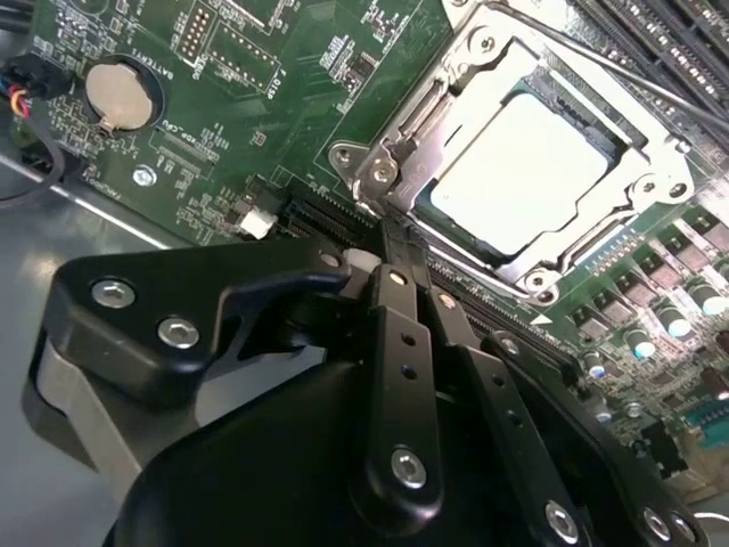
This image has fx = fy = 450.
est. distance the silvery cpu cover at pixel (456, 86) to the thin metal lever rod at pixel (652, 87) - 0.056 m
the lever hook at pixel (376, 171) distance from lens - 0.143 m
the silvery cpu cover at pixel (456, 86) camera depth - 0.127 m
depth reading for the surface at (106, 70) - 0.130 m
depth of the green motherboard at pixel (228, 114) - 0.141 m
the thin metal lever rod at pixel (652, 87) z-depth - 0.127 m
